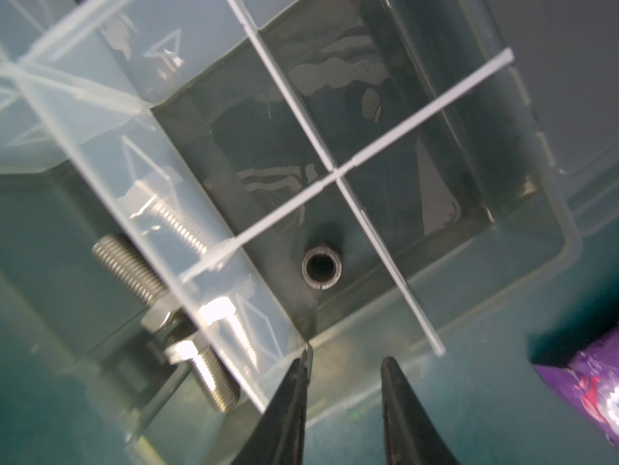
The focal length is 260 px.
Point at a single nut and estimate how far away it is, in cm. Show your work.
Pixel: (322, 268)
Opposite edges: (301, 267), (341, 267)
Apparent size = 341 - 301 = 40 px
Actual size: about 2.0 cm
Depth = focal length * actual size / apparent size = 260 * 2.0 / 40 = 13.0 cm
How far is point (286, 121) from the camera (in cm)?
13.2
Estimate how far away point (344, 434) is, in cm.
16.7
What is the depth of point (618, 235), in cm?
14.9
